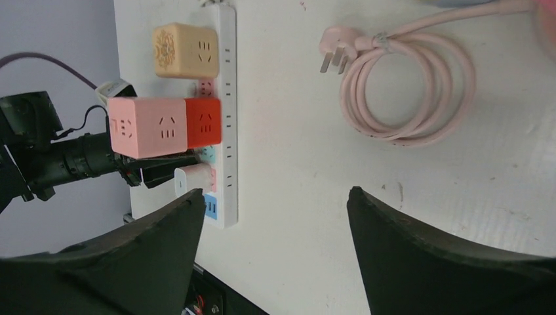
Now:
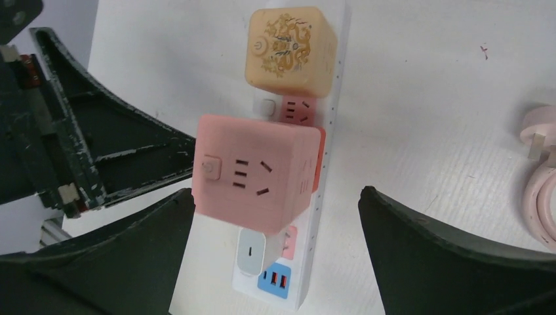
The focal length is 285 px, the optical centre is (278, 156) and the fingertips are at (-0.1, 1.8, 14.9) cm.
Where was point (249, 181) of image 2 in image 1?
[125, 130]
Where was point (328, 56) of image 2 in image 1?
[199, 50]
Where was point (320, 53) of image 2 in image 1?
[185, 51]
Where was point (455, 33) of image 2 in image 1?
out of view
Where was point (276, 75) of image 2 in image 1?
[164, 69]
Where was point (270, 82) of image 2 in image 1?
[163, 74]
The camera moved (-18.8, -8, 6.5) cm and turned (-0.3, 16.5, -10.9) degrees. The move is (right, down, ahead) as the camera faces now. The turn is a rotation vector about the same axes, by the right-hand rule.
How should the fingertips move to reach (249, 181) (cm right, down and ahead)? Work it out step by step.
Match in image 1: (125, 130)
Lens distortion: small
Corrected for the turn = (125, 130) rotated by (0.3, -16.5, 10.9) degrees = (7, 78)
Shift in x = 7 - 249 = -242 px
Pixels from centre = 7 - 278 = -271 px
Depth = (focal length * move right - pixels from centre * move ahead) / shift = (285 * (-18.8) - (-271) * 6.5) / (-242) = (-5358 - (-1761.5)) / (-242) = -3596.5 / (-242) = 14.9 cm
Right of the camera = (x - centre x) * depth / focal length = (249 - 278) * 14.9 / 285 = -1.5 cm
Down from the camera = (y - centre y) * depth / focal length = (181 - 156) * 14.9 / 285 = 1.3 cm
Offset = (right, down, depth) - fingertips = (-1.5, 1.3, 14.9) - (-0.1, 1.8, 14.9) = (-1.4, -0.5, 0.0) cm
Between the fingers? yes
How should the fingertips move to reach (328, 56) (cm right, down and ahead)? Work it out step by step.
Match in image 1: (199, 50)
Lens distortion: small
Corrected for the turn = (199, 50) rotated by (0.3, -16.5, 10.9) degrees = (126, 12)
Shift in x = 126 - 328 = -202 px
Pixels from centre = 126 - 278 = -152 px
Depth = (focal length * move right - pixels from centre * move ahead) / shift = (285 * (-18.8) - (-152) * 6.5) / (-202) = (-5358 - (-988)) / (-202) = -4370 / (-202) = 21.6 cm
Right of the camera = (x - centre x) * depth / focal length = (328 - 278) * 21.6 / 285 = 3.8 cm
Down from the camera = (y - centre y) * depth / focal length = (56 - 156) * 21.6 / 285 = -7.6 cm
Offset = (right, down, depth) - fingertips = (3.8, -7.6, 21.6) - (-0.1, 1.8, 14.9) = (3.9, -9.4, 6.7) cm
Between the fingers? no
